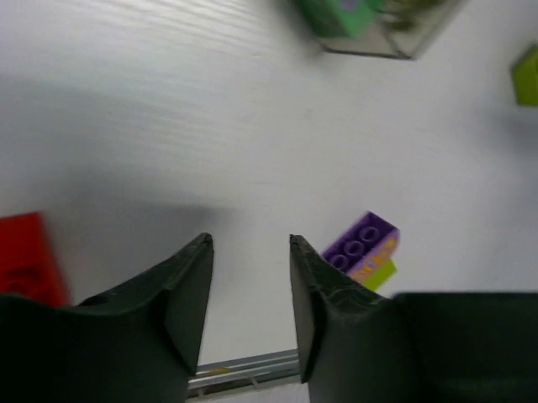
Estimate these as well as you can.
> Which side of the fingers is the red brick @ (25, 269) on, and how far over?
left 0.11 metres
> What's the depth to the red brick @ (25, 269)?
0.15 metres
